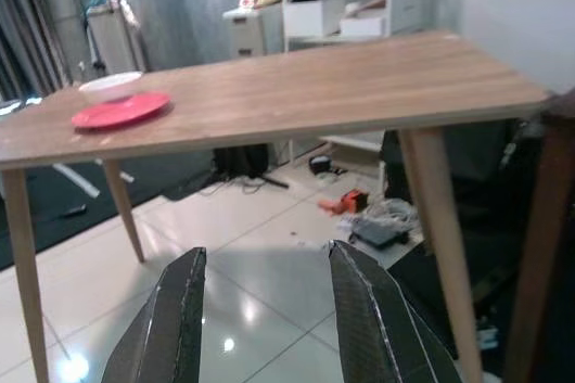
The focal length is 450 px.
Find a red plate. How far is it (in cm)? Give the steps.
Pixel: (139, 106)
Edge pixels: (75, 124), (169, 100)
Size in the image = √((169 - 75)² + (124 - 100)²) = 97 px
Actual size ≈ 18.7 cm
Distance = focal length × actual size / size in the image = 450 × 18.7 / 97 = 86.8 cm
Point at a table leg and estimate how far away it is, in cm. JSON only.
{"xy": [18, 190], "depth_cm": 93.7}
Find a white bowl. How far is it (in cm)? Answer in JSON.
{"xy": [113, 87], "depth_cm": 100.2}
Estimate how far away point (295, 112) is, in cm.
68.9
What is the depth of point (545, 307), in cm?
71.9
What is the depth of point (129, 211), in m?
1.485
